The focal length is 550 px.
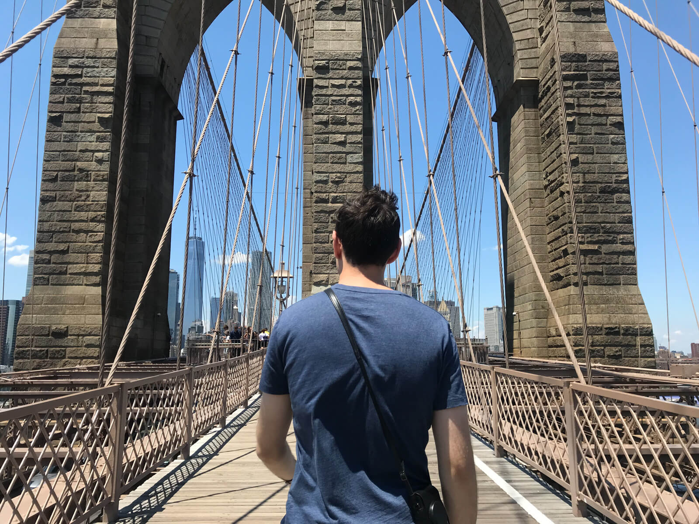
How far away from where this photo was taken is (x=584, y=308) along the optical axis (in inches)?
139

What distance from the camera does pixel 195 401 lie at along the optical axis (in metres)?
4.92

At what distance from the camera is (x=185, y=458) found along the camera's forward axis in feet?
14.4

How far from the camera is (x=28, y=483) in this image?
2209 mm

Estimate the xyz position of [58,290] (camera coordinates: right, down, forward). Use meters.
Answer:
(-4.91, 0.48, 9.31)

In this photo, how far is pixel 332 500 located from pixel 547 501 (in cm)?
276

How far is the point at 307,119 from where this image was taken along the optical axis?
10453mm

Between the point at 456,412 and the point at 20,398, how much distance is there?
4362mm

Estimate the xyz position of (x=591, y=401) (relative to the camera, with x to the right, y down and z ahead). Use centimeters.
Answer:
(127, 73, 288)

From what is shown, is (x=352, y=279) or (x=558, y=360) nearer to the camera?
(x=352, y=279)

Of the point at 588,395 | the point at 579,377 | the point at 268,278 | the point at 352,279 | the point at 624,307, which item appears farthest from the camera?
the point at 268,278

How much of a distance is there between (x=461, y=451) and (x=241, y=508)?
2.52m

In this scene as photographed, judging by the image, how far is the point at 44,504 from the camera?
7.66 feet

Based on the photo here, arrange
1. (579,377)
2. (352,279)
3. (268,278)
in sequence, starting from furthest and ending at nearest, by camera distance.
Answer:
1. (268,278)
2. (579,377)
3. (352,279)

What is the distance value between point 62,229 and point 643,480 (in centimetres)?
956

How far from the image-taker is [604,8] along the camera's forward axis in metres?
10.2

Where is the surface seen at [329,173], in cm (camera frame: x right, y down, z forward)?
(-32, -143, 886)

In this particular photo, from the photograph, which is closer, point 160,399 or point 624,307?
point 160,399

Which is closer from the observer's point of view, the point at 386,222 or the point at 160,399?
the point at 386,222

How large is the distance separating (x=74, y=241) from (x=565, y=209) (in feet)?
27.5

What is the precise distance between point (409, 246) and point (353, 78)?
9.87 metres

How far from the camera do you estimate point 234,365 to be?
6.82 meters

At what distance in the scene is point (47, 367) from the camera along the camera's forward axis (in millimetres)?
8977
